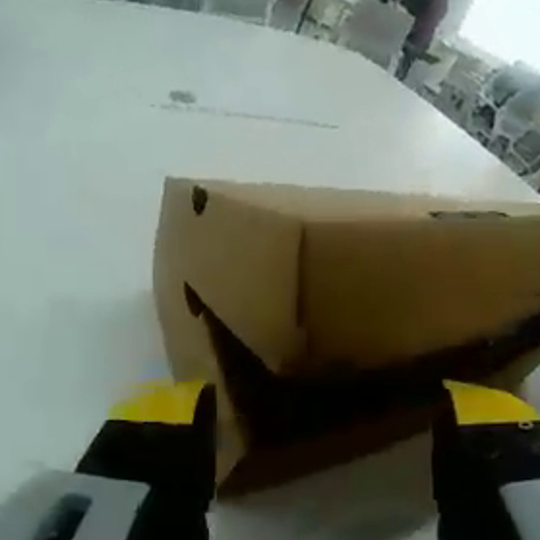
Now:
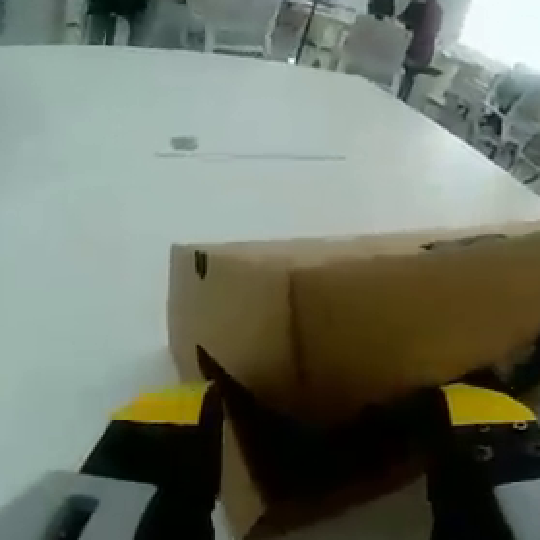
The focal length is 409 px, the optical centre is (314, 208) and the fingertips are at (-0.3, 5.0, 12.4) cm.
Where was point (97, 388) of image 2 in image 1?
[77, 327]
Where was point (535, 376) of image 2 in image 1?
[518, 347]
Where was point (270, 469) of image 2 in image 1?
[255, 408]
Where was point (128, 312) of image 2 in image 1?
[114, 253]
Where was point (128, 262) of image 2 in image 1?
[118, 204]
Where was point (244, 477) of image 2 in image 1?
[228, 416]
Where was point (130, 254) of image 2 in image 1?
[121, 197]
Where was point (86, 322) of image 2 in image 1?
[70, 260]
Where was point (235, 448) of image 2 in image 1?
[223, 391]
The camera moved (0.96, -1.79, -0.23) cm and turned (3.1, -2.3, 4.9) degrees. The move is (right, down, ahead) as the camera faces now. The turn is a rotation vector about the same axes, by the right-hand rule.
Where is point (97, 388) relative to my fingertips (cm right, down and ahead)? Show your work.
In image 1: (77, 327)
Lens distortion: too large to triangulate
Estimated depth ≈ 21.7 cm
Right of the camera ≈ -13.9 cm
Down from the camera ≈ 11.5 cm
Offset = (right, down, depth) - fingertips = (-13.9, 11.5, 21.7) - (-0.3, 5.0, 12.4) = (-13.6, 6.5, 9.3) cm
Between the fingers? no
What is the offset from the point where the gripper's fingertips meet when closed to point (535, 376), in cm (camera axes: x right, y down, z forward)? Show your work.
In image 1: (518, 347)
Lens distortion: too large to triangulate
Estimated depth ≈ 24.1 cm
Right of the camera ≈ 15.6 cm
Down from the camera ≈ 11.9 cm
Offset = (right, down, depth) - fingertips = (15.6, 11.9, 24.1) - (-0.3, 5.0, 12.4) = (15.9, 6.9, 11.7) cm
Between the fingers? no
